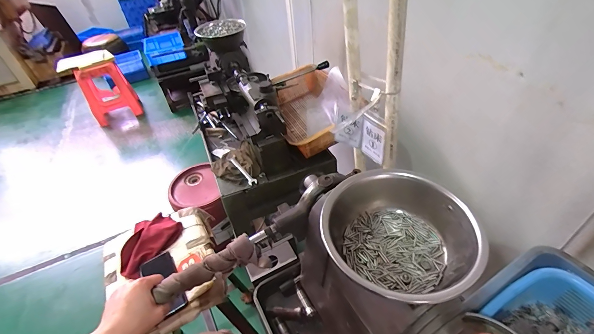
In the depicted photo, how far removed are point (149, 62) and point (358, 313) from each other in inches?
107.50

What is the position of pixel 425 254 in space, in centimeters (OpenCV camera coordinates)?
(16.4, 11.3, 38.0)

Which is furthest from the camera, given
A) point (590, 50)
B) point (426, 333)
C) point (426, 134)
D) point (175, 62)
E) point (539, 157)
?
point (175, 62)

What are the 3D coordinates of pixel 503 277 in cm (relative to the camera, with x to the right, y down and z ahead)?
(34.9, 18.7, 50.1)

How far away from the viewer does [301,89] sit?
1199mm

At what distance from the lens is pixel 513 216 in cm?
72.6

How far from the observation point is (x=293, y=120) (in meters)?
1.147

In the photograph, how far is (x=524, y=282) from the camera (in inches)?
19.88

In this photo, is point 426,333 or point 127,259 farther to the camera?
point 127,259

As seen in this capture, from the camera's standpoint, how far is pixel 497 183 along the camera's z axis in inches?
29.54

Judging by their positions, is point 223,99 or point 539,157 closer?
point 539,157

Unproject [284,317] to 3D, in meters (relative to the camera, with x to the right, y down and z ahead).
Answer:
(-0.026, 0.306, 0.604)

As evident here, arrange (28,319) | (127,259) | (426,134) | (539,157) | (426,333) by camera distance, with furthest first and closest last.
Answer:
1. (28,319)
2. (426,134)
3. (127,259)
4. (539,157)
5. (426,333)

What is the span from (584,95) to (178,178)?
1454 millimetres

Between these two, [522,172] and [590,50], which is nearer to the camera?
[590,50]

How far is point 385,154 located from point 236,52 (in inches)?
26.93

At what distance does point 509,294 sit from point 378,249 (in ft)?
0.947

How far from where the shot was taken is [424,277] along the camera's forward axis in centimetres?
35.6

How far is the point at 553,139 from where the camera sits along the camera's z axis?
0.599 metres

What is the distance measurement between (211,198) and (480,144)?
1.041 meters

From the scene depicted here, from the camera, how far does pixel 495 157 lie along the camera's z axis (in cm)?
73.7

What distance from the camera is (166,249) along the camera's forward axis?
29.73 inches

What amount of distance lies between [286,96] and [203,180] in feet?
2.016
